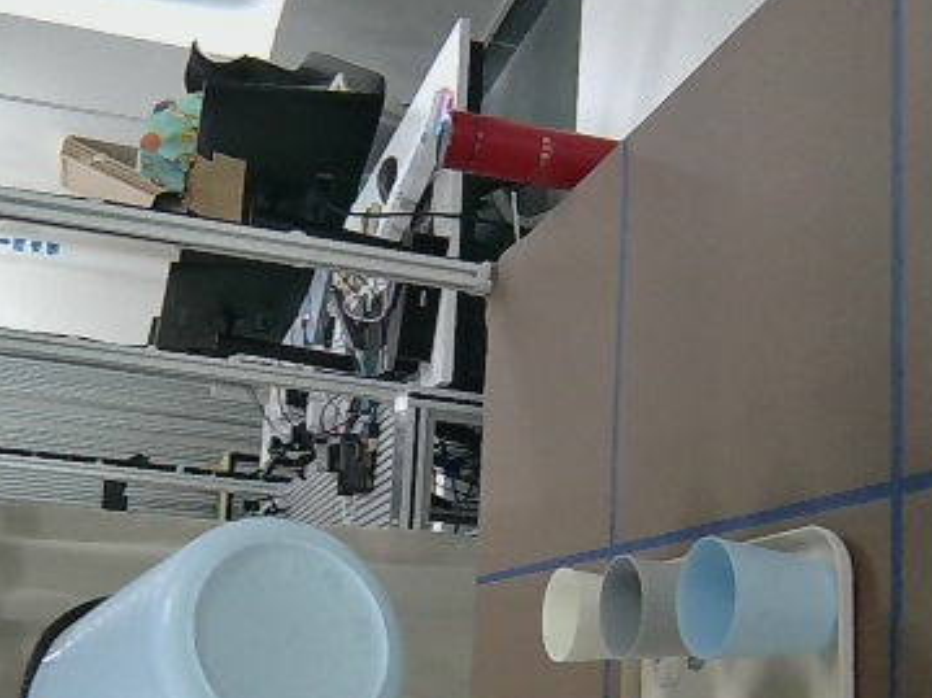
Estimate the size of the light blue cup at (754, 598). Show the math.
True size ≈ 9.7 cm
Edges: (676, 598), (837, 598)
Size in the image = 837 - 676 = 161 px
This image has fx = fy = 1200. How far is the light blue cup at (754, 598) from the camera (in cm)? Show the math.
Distance from the camera = focal length * true size / size in the image = 1200 * 9.7 / 161 = 72.3 cm
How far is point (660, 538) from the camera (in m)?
1.004
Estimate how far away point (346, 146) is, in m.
2.246
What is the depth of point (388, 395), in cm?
212.8
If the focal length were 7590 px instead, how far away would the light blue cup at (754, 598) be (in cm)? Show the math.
Distance from the camera = focal length * true size / size in the image = 7590 * 9.7 / 161 = 457.3 cm
